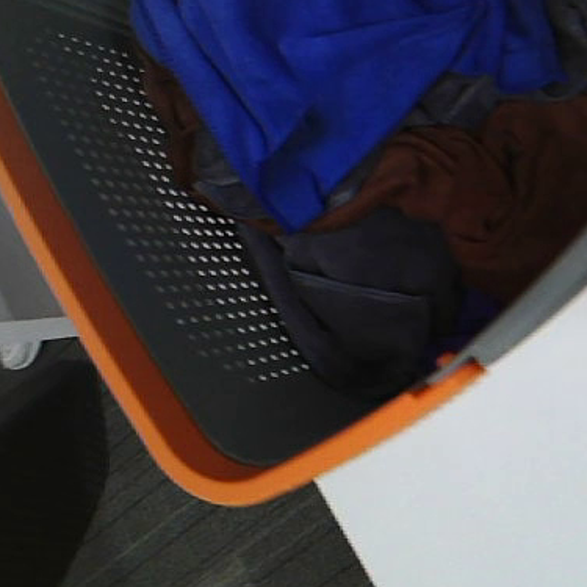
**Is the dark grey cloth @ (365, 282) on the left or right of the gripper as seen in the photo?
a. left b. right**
a

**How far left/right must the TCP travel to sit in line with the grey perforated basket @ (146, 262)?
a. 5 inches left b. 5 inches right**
a

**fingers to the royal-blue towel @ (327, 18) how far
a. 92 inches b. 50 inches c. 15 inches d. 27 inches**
c

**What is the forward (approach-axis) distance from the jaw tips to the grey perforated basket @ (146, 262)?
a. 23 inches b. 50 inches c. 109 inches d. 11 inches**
d

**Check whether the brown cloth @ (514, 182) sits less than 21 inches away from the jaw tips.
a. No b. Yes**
b

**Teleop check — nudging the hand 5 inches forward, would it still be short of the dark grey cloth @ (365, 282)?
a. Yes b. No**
a

